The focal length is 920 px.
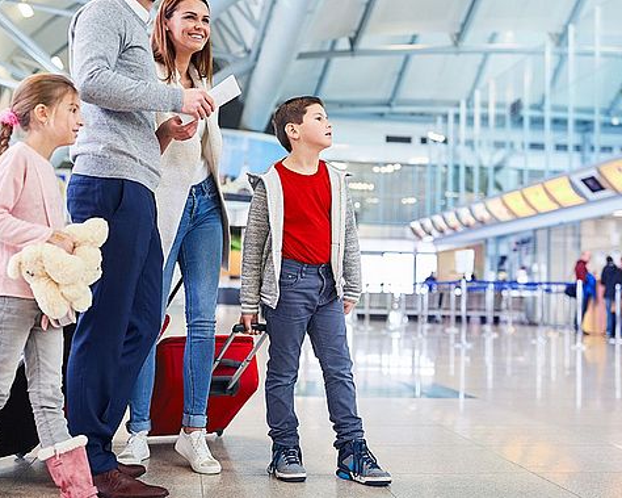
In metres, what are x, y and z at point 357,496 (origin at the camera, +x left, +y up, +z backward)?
(-0.16, -0.86, -3.24)

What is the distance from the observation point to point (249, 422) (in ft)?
16.7

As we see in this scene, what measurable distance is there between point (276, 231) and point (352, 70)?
107ft

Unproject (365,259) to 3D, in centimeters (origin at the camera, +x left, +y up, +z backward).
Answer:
(-231, -44, -3901)

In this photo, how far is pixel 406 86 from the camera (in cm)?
3694

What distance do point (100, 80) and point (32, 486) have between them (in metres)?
1.43

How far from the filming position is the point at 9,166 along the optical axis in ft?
8.89

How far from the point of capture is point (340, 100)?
1477 inches

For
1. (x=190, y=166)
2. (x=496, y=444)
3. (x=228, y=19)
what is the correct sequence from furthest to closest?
1. (x=228, y=19)
2. (x=496, y=444)
3. (x=190, y=166)

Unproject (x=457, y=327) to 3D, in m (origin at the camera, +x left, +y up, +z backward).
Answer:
(-3.66, -1.97, -23.05)

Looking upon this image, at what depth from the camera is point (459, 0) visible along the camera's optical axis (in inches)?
1092

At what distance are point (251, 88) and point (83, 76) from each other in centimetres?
2554

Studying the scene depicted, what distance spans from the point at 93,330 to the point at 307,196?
3.60 ft

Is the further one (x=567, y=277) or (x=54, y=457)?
(x=567, y=277)

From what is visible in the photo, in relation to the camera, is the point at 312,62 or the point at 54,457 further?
the point at 312,62

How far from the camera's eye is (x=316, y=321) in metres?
3.72

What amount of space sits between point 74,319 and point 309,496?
1.06 meters

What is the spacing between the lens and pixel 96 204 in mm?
3014

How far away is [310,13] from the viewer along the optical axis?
18.6 metres

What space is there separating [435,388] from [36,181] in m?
5.06

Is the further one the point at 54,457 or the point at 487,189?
the point at 487,189

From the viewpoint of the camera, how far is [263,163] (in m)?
34.3

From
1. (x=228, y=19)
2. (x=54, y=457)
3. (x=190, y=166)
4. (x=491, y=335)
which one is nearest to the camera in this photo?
(x=54, y=457)
